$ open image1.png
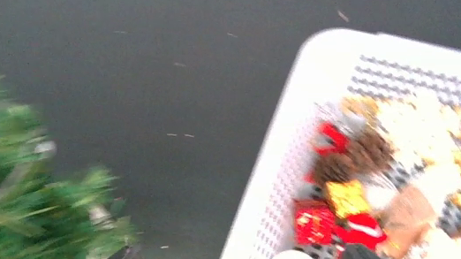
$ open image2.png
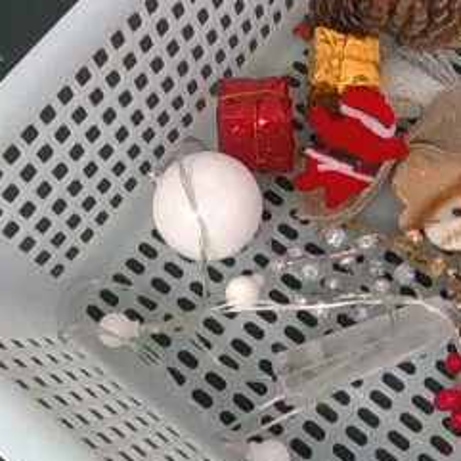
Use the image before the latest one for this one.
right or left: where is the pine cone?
Right
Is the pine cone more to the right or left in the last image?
Right
